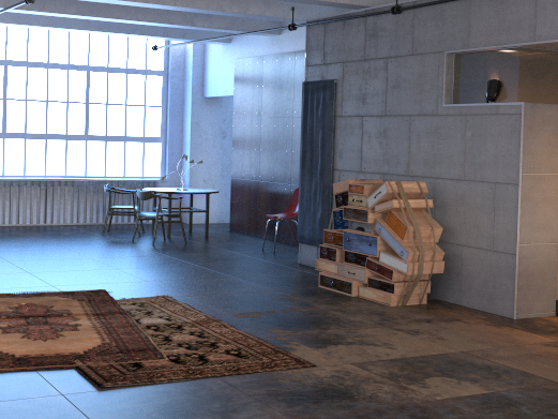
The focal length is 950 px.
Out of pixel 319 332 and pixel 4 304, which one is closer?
pixel 319 332

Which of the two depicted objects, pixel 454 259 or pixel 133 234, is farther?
pixel 133 234

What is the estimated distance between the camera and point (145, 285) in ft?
35.7

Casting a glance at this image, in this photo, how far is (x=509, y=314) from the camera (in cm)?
943

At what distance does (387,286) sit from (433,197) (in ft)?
3.97

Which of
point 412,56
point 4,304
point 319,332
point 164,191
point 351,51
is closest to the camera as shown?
point 319,332

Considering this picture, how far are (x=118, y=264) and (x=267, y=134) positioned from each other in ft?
14.9

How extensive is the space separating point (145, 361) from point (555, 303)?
453cm

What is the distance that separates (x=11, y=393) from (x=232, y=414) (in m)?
1.49

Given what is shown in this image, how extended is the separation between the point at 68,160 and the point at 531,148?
10.9 m

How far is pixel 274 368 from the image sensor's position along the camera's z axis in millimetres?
7076

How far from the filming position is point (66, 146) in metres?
18.0

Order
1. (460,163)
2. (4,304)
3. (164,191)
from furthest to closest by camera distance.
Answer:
(164,191) > (460,163) > (4,304)

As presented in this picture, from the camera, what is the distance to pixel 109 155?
1844cm

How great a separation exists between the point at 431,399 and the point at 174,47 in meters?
13.5

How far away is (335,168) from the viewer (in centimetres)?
1231

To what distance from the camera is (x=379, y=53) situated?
37.4 ft

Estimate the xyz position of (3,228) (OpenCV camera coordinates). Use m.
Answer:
(-4.79, 0.33, 16.80)

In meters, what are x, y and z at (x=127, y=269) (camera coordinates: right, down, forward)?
(-1.90, 0.75, 12.14)

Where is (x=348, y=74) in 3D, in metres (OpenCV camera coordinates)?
(0.89, -1.72, 12.02)

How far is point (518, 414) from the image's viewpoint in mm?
6046

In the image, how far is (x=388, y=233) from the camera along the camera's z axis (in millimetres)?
9992

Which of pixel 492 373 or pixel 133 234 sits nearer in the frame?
pixel 492 373
